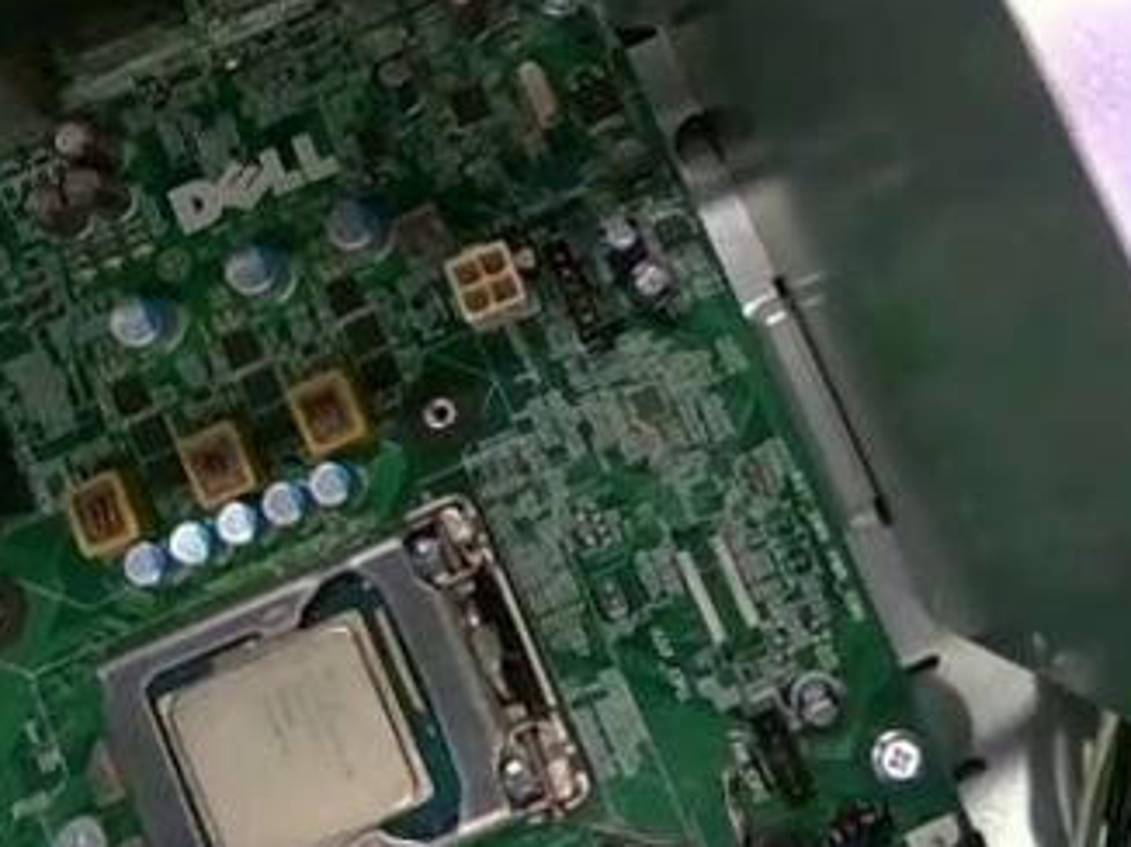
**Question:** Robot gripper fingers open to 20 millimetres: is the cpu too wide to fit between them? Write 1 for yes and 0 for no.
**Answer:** 1

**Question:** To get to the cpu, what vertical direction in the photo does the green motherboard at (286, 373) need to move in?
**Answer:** down

